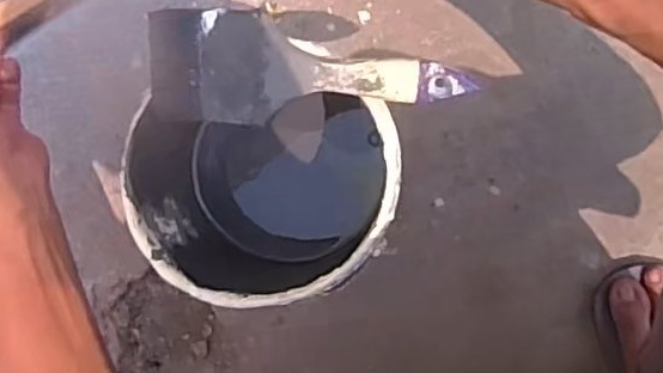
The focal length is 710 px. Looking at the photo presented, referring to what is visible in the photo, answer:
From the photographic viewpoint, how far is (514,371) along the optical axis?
625 mm

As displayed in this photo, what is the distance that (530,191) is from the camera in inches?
24.05

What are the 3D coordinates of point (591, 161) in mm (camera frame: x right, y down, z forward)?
(220, -23, 602)

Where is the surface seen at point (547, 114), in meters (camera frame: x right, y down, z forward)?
(0.184, -0.064, 0.600)

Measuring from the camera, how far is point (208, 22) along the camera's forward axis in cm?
42.2

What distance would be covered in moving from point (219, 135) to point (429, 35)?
0.659 feet

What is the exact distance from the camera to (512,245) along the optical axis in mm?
618

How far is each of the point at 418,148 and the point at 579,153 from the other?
5.36 inches

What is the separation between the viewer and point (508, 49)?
1.963 ft

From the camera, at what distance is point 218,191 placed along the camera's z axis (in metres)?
0.575

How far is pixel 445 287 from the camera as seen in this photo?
626 millimetres

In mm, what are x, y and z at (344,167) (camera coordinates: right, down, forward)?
(11, -17, 569)

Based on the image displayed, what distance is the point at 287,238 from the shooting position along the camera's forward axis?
1.909 ft

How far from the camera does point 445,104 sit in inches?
23.61
